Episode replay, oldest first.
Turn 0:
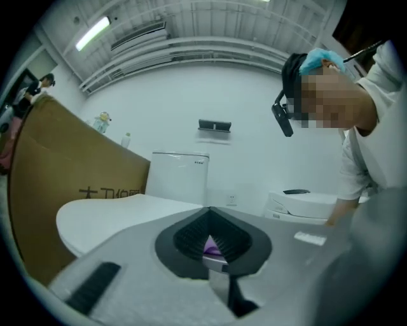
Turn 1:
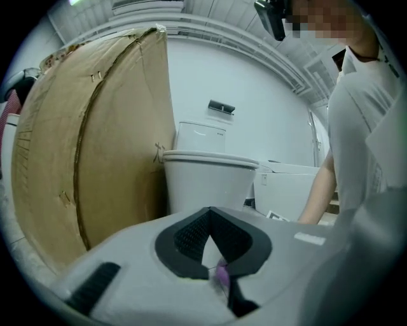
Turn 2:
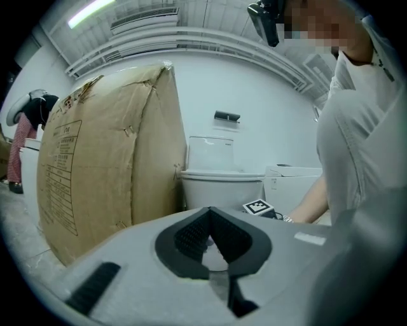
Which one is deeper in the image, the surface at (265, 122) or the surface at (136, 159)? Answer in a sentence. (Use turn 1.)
Measured from the camera, the farther of the surface at (136, 159) and the surface at (265, 122) is the surface at (265, 122).
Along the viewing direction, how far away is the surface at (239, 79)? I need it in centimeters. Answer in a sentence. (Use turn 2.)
Along the camera's viewing axis, the surface at (239, 79) is 127.0 cm out.
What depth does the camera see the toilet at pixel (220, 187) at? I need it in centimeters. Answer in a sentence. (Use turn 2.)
The distance from the camera to the toilet at pixel (220, 187) comes out to 26.9 cm.
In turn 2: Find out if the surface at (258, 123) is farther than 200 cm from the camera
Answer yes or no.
No.
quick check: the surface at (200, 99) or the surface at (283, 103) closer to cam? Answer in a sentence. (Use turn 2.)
Out of the surface at (200, 99) and the surface at (283, 103), closest to the camera is the surface at (200, 99).
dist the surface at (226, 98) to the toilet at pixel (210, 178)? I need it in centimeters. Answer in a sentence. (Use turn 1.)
Going straight from the surface at (226, 98) to the toilet at pixel (210, 178) covers 118.3 cm.
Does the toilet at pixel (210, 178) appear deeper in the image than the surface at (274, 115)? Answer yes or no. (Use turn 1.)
No.
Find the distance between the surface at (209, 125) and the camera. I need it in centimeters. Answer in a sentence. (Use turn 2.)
The distance from the camera to the surface at (209, 125) comes out to 104.9 cm.
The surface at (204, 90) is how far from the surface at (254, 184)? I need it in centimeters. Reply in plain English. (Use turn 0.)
Straight-line distance, the surface at (254, 184) to the surface at (204, 90): 121.2 cm.
